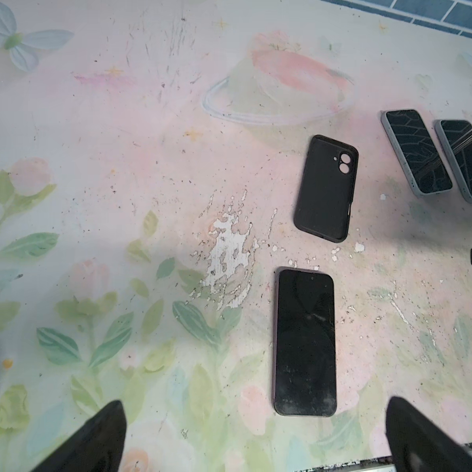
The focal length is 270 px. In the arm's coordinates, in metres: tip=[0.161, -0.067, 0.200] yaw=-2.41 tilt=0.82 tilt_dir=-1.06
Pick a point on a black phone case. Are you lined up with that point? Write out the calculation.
Black phone case: pixel (326, 192)
Where the gripper would land, going straight down: (207, 375)
Error right in the image: about 0.153 m
Error up in the image: about 0.217 m
Image right, in the arm's axes = (cos(yaw), sin(yaw)) = (cos(-2.41), sin(-2.41)) = (-0.744, -0.668)
Image up, in the arm's axes = (-sin(yaw), cos(yaw)) = (0.668, -0.744)
Move = error right * image right + error up * image up = 0.153 * (-0.744, -0.668) + 0.217 * (0.668, -0.744) = (0.031, -0.264) m
Target = tip + move = (0.161, -0.067) + (0.031, -0.264) = (0.192, -0.331) m
Distance to move = sqrt(0.031^2 + (-0.264)^2) = 0.266 m
Lined up (within 0.02 m)? 0.266 >= 0.02, so no
